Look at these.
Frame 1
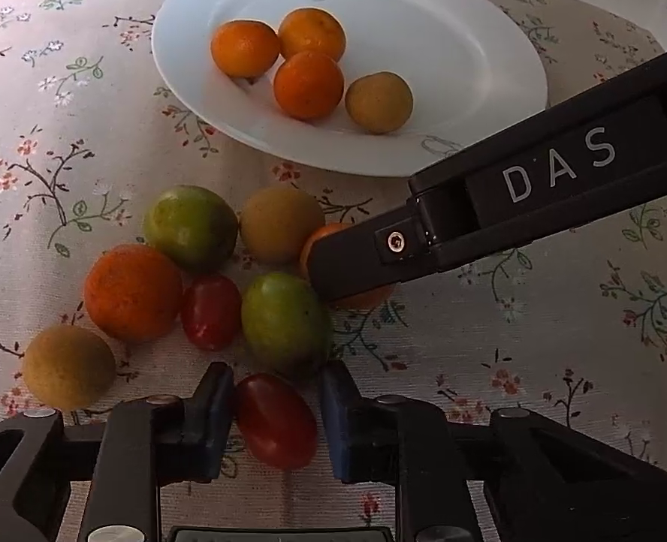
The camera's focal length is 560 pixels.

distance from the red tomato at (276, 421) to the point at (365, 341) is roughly 5.7 cm
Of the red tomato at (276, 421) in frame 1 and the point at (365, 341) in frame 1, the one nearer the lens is the red tomato at (276, 421) in frame 1.
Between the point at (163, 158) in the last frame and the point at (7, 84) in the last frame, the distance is 10.8 cm.
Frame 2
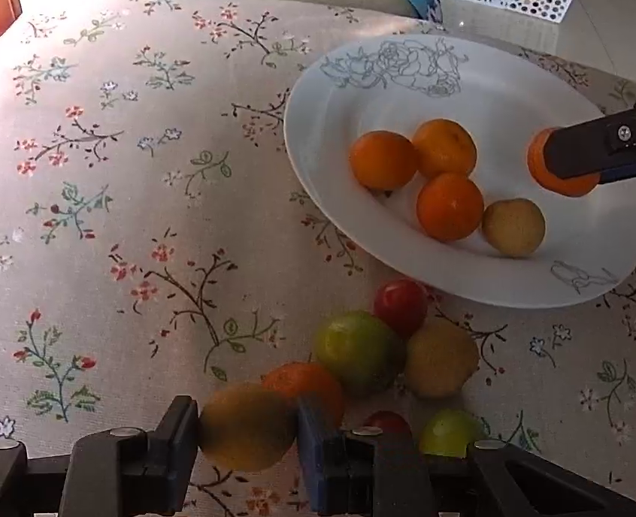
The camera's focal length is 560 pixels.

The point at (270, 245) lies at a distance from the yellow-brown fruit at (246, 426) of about 12.4 cm.
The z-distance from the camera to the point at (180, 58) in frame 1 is 24.1 cm.
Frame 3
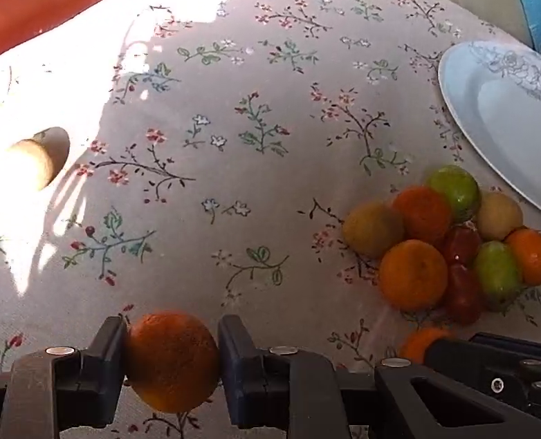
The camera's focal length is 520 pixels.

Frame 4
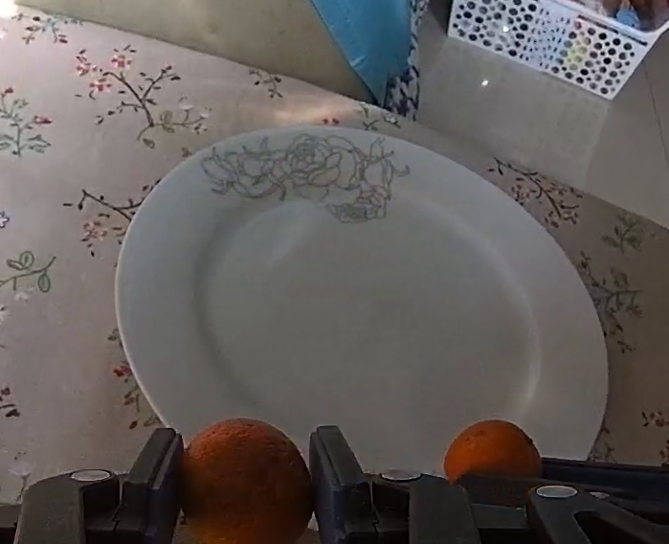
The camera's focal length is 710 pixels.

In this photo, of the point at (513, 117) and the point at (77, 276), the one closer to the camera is the point at (77, 276).
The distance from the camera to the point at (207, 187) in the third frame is 25.7 cm.
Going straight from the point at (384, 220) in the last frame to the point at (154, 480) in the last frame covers 22.9 cm.
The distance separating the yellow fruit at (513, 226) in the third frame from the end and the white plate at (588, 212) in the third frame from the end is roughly 7.0 cm.
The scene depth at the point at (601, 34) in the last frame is 114.0 cm.
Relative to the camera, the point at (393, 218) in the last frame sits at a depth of 32.9 cm.
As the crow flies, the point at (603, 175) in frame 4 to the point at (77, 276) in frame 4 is 102.3 cm.
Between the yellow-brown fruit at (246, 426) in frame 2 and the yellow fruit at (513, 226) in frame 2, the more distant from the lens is the yellow fruit.
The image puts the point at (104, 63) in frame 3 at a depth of 30.0 cm.
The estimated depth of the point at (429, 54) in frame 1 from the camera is 28.2 cm.
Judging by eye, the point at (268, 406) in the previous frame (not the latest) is 9.9 cm from the camera.
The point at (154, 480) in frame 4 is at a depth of 11.2 cm.
